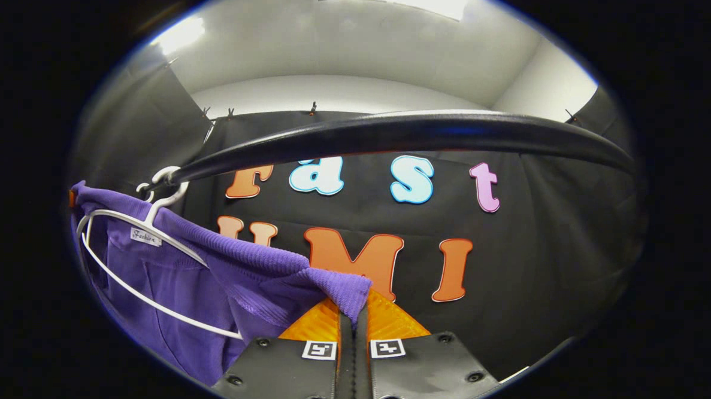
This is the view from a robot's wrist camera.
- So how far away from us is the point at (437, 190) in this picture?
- approx. 76.7 centimeters
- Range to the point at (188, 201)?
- approx. 69.7 centimeters
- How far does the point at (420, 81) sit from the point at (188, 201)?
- approx. 244.1 centimeters
